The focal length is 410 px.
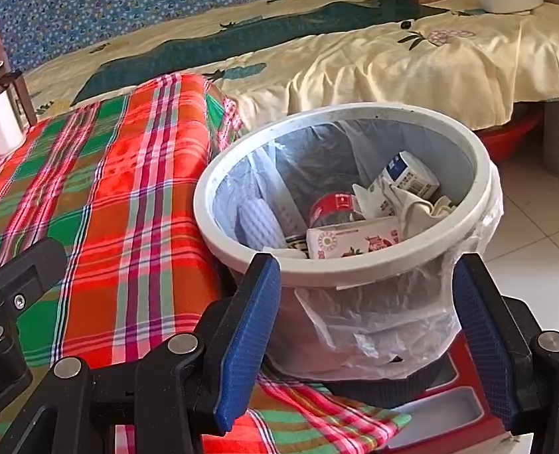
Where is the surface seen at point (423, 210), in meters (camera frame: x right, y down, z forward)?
(0.097, -0.010, 0.265)

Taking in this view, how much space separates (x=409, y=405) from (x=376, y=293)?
240 millimetres

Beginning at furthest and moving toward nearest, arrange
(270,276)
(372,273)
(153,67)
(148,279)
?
(153,67)
(148,279)
(372,273)
(270,276)

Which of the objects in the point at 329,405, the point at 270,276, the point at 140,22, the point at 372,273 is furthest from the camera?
the point at 140,22

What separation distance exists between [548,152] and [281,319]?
3.381 feet

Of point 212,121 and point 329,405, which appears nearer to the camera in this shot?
point 329,405

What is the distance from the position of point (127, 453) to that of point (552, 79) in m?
0.944

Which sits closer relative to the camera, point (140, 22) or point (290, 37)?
point (290, 37)

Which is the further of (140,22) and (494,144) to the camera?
(140,22)

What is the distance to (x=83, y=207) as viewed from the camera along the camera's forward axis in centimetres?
36.4

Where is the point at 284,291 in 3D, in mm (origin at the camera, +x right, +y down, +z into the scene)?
(2, 41, 260)

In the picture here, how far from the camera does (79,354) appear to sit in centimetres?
22.6

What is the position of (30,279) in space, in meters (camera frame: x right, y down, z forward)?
(-0.095, 0.023, 0.134)

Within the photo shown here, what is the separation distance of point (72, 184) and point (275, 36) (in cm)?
85.6

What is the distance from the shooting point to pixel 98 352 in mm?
226

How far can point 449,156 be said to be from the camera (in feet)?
1.124

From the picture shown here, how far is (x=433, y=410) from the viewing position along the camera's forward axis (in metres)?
0.399

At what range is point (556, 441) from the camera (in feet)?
0.159

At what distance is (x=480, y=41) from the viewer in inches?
28.14

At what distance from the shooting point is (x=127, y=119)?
1.728 ft

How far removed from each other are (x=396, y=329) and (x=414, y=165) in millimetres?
158

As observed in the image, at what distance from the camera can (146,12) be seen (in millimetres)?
1446

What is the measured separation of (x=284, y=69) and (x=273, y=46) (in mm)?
213
